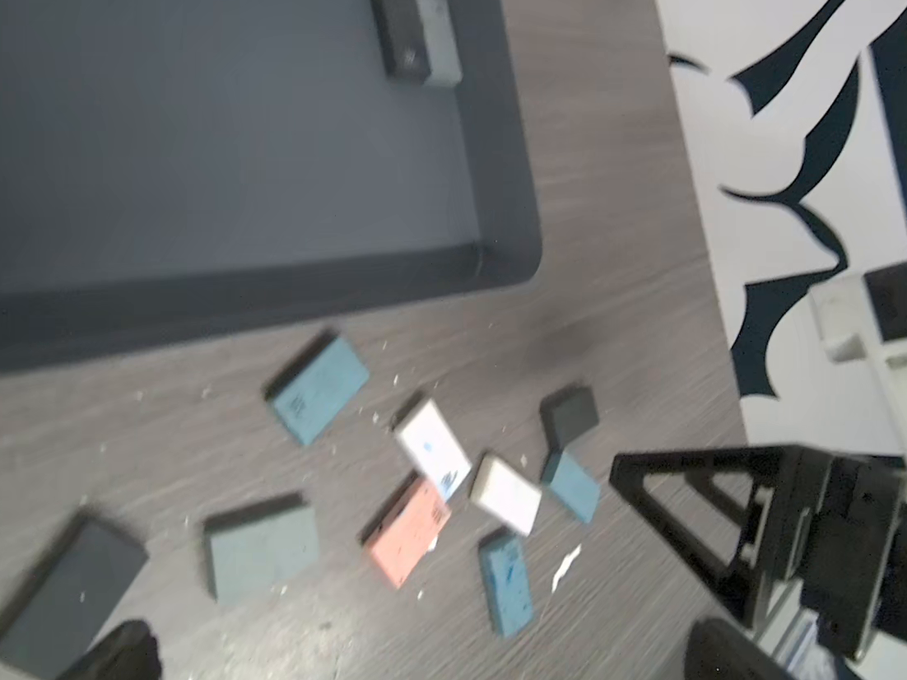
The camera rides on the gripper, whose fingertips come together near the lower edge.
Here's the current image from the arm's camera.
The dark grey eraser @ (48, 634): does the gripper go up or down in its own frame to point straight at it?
down
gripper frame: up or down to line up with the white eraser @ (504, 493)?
down
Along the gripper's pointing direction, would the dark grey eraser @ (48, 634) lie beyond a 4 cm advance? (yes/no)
yes
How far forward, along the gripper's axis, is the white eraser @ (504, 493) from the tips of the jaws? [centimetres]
~18.4 cm
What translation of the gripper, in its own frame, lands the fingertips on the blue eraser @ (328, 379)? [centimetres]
3.8 cm to the left, 4.1 cm down, 15.7 cm forward
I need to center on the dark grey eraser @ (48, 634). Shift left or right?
left
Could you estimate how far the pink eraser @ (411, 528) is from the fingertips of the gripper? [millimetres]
~183 mm
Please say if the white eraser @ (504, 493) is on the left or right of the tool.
right
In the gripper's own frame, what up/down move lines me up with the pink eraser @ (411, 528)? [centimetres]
11.3 cm down
